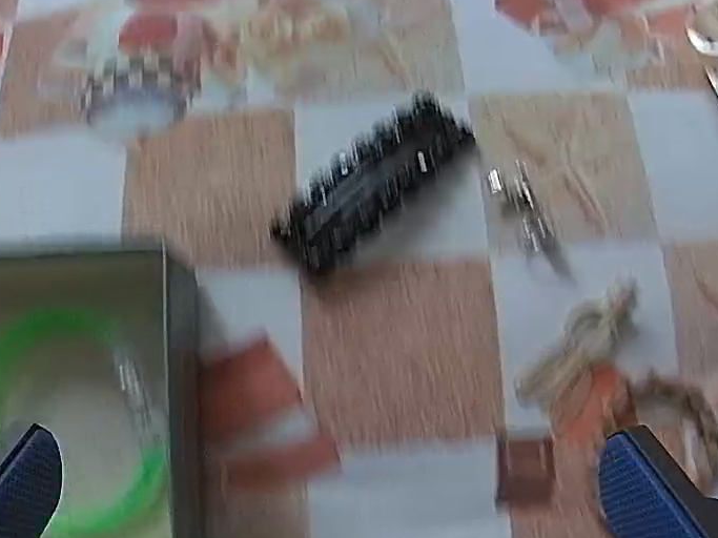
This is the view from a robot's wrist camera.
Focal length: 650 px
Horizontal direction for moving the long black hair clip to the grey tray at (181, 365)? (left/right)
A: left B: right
A
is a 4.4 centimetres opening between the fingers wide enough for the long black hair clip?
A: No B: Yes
B
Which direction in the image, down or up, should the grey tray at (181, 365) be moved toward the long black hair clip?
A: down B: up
B
